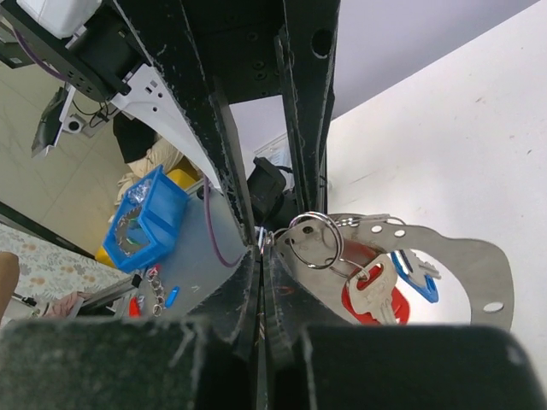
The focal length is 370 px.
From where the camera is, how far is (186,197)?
0.992m

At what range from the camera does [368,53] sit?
27.44 inches

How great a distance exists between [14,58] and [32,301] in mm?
638

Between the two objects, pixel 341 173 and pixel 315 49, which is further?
pixel 341 173

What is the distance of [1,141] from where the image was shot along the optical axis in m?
2.347

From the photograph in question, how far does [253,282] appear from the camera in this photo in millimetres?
103

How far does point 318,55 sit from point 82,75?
14.60 inches

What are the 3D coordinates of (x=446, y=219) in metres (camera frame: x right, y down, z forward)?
(0.207, 0.018, 0.443)

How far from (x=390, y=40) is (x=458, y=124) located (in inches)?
9.55

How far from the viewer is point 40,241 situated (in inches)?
92.53

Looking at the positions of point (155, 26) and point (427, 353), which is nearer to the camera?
point (427, 353)

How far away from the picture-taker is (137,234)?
2.982 ft

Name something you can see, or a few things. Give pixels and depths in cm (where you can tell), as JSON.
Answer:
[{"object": "keys", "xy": [372, 290], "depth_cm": 15.9}, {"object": "keyring", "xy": [340, 248]}, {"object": "small split ring", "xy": [315, 241]}]

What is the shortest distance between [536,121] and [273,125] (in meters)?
0.505

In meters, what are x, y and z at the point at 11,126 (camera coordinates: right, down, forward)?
(-1.736, -0.518, 2.392)

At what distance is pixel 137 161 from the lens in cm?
290.7

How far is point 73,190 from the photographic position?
2653mm
